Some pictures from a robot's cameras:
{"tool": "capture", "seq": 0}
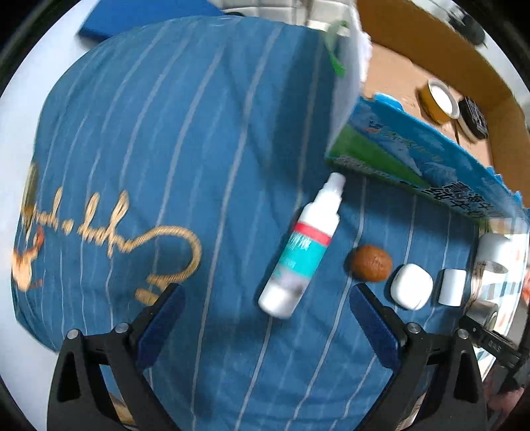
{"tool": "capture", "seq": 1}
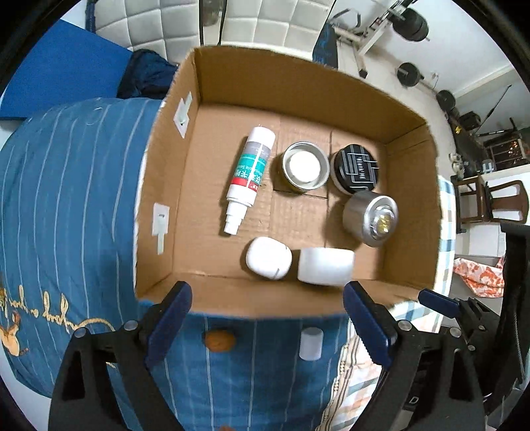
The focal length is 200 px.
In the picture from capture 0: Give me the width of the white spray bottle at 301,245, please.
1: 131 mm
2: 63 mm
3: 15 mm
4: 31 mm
4
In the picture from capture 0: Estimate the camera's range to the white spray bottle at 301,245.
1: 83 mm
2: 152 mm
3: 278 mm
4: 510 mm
2
